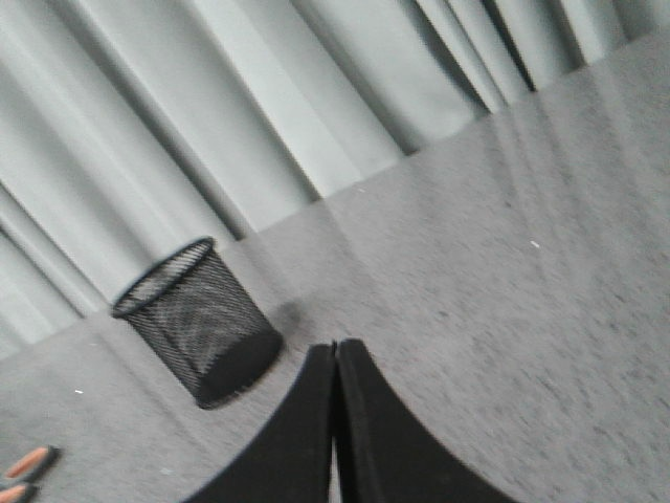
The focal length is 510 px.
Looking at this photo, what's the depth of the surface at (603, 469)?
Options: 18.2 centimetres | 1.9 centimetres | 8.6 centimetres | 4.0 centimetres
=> 18.2 centimetres
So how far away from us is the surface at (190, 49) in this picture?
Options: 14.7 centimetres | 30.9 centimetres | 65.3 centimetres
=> 65.3 centimetres
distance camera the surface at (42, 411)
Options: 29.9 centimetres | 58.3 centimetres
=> 58.3 centimetres
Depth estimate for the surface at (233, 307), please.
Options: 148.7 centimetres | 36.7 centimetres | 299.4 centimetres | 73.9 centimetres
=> 36.7 centimetres
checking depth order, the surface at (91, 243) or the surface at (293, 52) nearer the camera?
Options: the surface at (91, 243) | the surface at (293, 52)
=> the surface at (293, 52)
